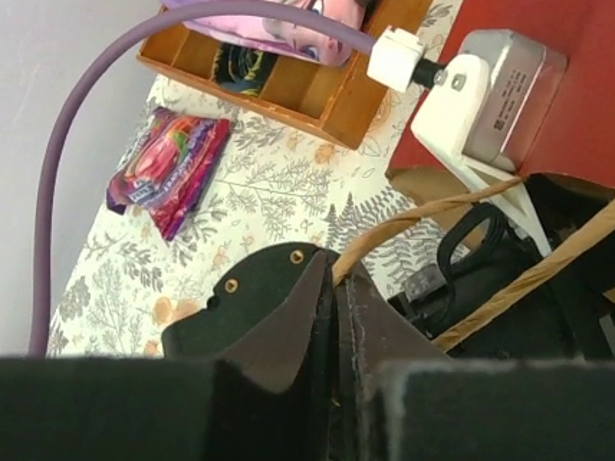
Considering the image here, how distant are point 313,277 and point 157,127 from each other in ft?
1.75

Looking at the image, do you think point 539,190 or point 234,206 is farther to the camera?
point 234,206

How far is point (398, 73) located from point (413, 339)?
150mm

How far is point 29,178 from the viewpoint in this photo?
2.311ft

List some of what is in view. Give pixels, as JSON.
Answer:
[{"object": "cord handle", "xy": [551, 260]}]

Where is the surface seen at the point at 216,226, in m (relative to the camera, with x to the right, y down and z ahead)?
(-0.088, -0.005, 0.556)

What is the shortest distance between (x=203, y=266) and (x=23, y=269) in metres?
0.32

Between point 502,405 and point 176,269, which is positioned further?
point 176,269

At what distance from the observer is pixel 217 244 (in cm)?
54.7

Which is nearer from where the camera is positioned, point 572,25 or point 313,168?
point 572,25

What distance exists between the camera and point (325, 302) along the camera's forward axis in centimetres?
10.7

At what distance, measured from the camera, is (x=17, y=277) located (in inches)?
28.77

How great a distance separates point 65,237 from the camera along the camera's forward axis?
0.75 meters

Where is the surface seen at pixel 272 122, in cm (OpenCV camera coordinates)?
(-3.4, -10.5, 54.4)

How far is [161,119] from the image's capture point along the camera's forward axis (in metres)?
0.62

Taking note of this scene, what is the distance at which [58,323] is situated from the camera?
2.317 ft

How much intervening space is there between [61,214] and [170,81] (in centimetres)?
22.5

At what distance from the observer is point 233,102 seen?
1.906ft
